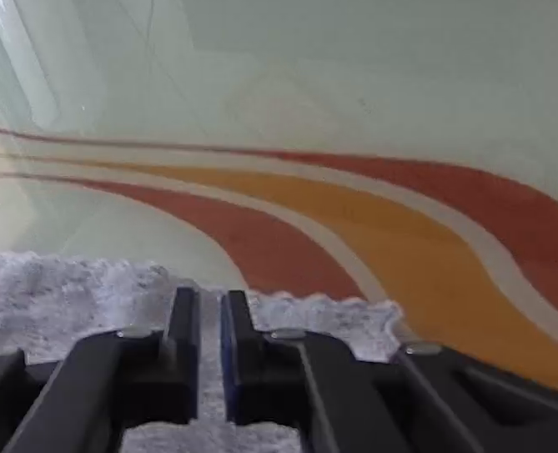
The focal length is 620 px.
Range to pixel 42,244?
That's 30.2 cm.
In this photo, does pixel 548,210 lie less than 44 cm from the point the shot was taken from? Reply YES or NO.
YES
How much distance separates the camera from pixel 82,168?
It's 34.0 cm away.
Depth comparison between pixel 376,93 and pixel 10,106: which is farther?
Pixel 10,106 is the more distant one.
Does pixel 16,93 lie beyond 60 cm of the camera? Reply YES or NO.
NO
